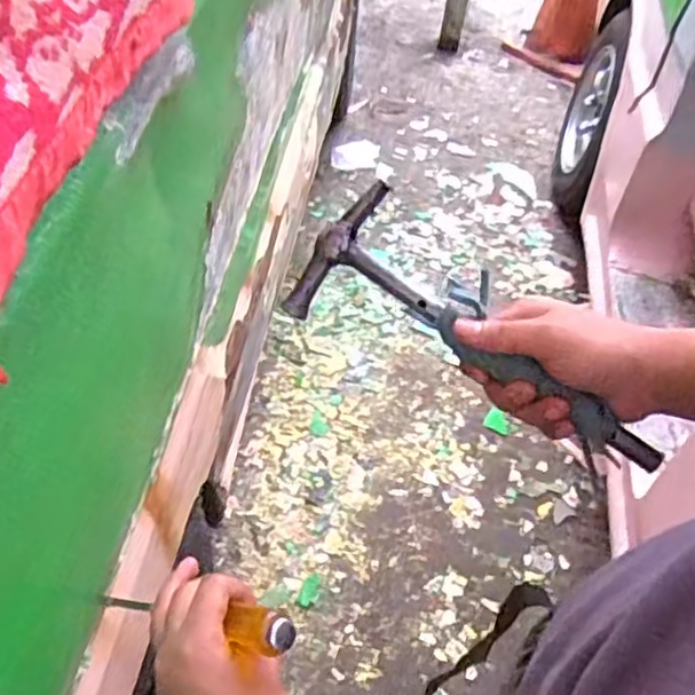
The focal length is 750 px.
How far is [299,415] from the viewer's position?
1.555 m

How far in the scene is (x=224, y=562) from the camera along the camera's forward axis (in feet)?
4.406

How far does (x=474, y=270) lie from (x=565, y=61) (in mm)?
961

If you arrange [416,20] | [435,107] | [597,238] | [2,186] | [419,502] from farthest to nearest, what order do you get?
[416,20]
[435,107]
[597,238]
[419,502]
[2,186]

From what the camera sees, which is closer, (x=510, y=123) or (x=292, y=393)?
(x=292, y=393)

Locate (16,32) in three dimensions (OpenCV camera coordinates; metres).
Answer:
(-0.149, -0.141, 0.344)

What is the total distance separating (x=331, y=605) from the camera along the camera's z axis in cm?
132.6

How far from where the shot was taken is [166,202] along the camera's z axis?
59.9cm

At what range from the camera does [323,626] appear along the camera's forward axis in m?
1.297

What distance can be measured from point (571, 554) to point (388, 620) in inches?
15.12

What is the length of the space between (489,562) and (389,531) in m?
0.197

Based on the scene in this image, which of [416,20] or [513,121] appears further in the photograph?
[416,20]

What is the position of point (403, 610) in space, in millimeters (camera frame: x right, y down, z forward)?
(101, 475, 1336)

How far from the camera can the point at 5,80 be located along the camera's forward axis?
33.6cm

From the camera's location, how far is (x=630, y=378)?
0.438 metres

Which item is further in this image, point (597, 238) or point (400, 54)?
point (400, 54)

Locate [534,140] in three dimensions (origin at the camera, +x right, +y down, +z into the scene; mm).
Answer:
(547, -605, 2234)

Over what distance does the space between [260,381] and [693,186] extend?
933mm

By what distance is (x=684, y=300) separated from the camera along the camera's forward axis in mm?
1496

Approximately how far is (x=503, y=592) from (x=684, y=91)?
3.147 feet

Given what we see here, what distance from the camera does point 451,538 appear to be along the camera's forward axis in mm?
1435

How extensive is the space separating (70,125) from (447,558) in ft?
3.914

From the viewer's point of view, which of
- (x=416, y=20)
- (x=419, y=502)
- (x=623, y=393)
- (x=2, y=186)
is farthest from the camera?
(x=416, y=20)
